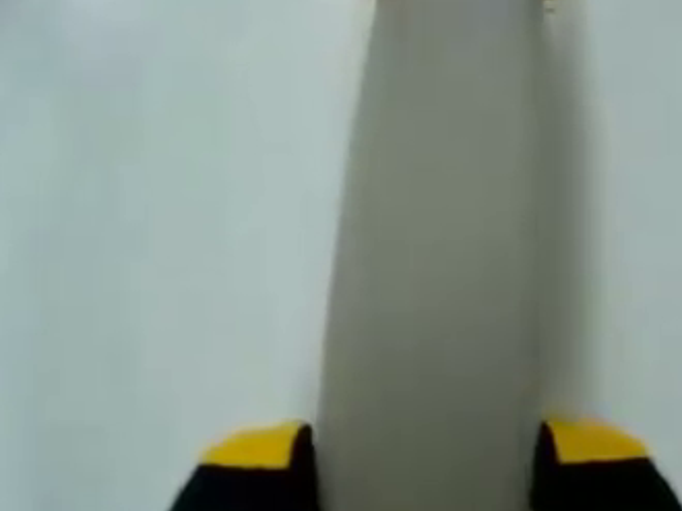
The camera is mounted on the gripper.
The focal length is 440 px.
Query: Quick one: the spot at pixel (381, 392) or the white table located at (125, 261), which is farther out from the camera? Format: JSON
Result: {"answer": "white table located at (125, 261)"}
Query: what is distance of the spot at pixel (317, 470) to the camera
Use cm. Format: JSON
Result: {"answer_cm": 10.2}
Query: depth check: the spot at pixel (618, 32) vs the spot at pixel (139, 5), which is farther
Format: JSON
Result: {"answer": "spot at pixel (139, 5)"}
